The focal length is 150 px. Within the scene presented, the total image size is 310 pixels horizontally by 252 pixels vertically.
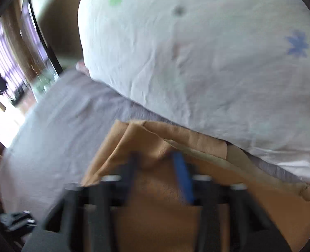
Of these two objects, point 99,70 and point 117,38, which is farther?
point 99,70

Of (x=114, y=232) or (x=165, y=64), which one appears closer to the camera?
(x=114, y=232)

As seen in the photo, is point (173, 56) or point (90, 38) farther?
point (90, 38)

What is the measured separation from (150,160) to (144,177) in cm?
1.6

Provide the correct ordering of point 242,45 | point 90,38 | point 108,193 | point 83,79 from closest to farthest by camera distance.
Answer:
point 108,193 < point 242,45 < point 90,38 < point 83,79

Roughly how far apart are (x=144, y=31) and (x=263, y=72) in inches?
5.17

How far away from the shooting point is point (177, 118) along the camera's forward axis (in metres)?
0.188

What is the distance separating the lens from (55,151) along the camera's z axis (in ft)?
0.642

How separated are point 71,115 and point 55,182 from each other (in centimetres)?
13.7

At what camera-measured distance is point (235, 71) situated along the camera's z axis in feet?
0.343

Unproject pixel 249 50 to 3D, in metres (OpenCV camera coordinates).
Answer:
(0.082, -0.066, 0.083)

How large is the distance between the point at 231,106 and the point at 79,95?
287mm

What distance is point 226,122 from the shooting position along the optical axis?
150mm

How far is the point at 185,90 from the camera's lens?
15.5 centimetres

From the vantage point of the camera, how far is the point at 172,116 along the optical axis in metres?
0.189

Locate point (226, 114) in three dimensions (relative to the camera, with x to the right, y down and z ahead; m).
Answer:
(0.083, -0.014, 0.143)

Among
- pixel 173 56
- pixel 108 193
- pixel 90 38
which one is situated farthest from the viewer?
pixel 90 38

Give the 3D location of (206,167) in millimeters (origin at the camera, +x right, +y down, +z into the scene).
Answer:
(47, 38, 114)

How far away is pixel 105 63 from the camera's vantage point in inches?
8.18

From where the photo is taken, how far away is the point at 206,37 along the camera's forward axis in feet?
0.320

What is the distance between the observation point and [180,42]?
114 mm

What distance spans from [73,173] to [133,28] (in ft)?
0.712

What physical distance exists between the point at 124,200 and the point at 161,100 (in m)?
0.147
